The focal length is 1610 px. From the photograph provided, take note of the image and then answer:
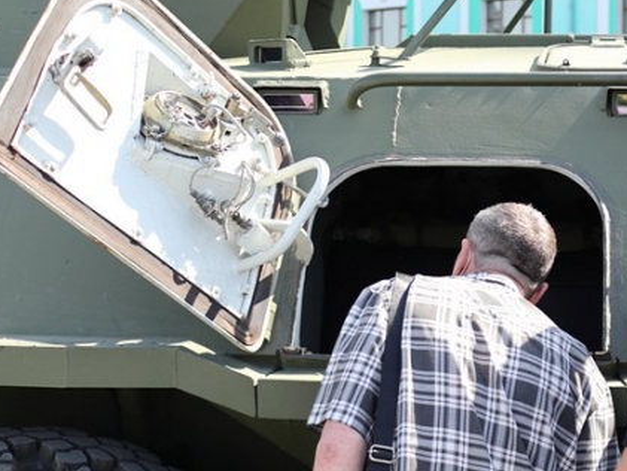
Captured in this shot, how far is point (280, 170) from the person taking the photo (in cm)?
403

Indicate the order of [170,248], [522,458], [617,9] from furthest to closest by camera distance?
[617,9], [170,248], [522,458]

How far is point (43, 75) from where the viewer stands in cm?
372

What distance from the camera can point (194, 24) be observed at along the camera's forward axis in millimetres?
5407

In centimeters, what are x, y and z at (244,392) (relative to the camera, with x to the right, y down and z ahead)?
(-16, 38, 393)

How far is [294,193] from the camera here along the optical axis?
422 centimetres

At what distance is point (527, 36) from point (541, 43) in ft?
0.25

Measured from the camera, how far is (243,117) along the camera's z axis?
4.17 metres

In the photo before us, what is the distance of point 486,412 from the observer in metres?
3.22

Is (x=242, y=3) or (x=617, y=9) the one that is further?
(x=617, y=9)

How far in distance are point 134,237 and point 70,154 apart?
25cm

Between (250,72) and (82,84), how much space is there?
1.01 metres

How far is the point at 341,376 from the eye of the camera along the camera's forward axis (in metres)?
3.35

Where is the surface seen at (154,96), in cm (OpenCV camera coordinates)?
(-39, -34, 398)

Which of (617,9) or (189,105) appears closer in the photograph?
(189,105)

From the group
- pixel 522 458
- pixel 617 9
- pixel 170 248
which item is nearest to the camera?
pixel 522 458

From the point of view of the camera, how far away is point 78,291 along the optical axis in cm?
436

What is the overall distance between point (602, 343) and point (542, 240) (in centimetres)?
66

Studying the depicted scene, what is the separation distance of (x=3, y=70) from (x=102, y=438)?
1.47m

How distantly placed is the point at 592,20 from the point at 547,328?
75.5 feet

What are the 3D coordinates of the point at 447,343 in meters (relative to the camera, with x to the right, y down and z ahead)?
(0.27, 0.22, 3.25)

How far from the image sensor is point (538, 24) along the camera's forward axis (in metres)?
27.7

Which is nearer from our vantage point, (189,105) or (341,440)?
(341,440)
